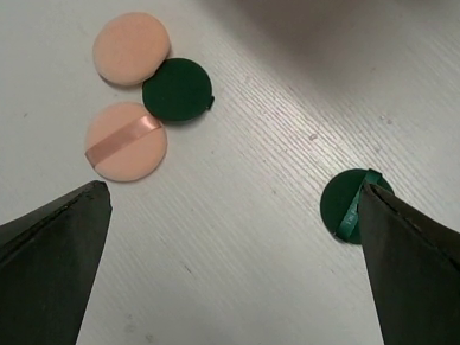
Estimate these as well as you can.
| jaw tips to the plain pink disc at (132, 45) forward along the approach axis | 19.4 centimetres |
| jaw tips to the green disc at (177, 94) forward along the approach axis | 16.1 centimetres |
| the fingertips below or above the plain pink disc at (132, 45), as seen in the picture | below |
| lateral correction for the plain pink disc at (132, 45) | left |
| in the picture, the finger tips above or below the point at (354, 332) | above |
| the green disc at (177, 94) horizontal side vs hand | left |
